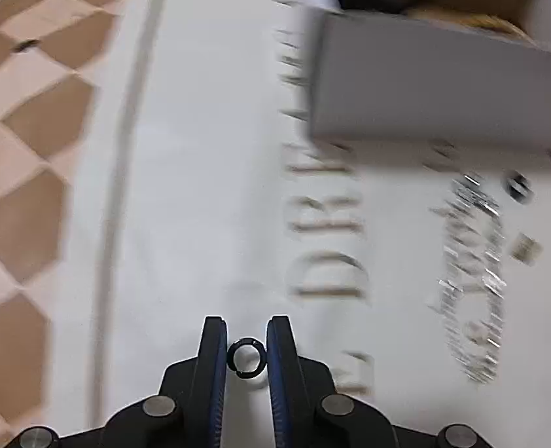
1. nearer the camera? the open white cardboard box seen at 457,86 or the small dark bead seen at 519,188
The open white cardboard box
2. Between the spot at 207,274 and the spot at 76,47, which is at greater depth?
The spot at 76,47
3. the spot at 290,348 vs the spot at 260,175, which is further away
The spot at 260,175
4. How far back from the lens is the spot at 379,198?
17 cm
5. What distance separates the spot at 110,18 from the camera?
21 cm
6. How far away from the viewer does the spot at 514,415 sit?
13 cm
